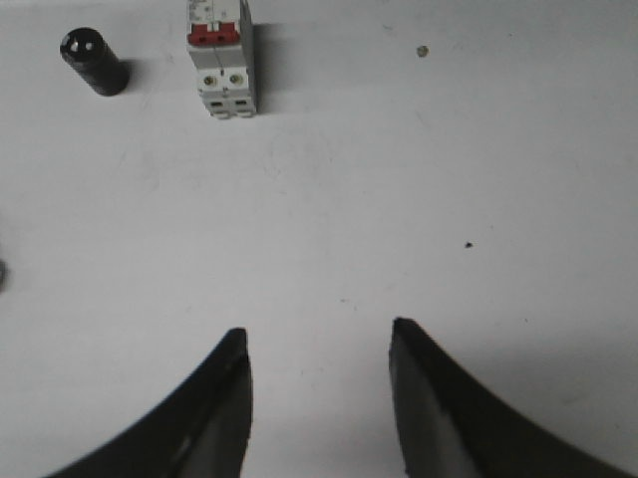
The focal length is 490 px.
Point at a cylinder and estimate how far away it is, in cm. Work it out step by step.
Pixel: (85, 50)
Edges: (80, 76), (109, 48)
Apparent size = √((109 − 80)² + (76 − 48)²) = 40 px
True size ≈ 2.8 cm
Distance from the camera = focal length × true size / apparent size = 490 × 2.8 / 40 = 34.3 cm
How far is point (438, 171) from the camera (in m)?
0.362
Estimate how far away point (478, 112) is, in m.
0.373
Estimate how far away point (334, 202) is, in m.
0.359
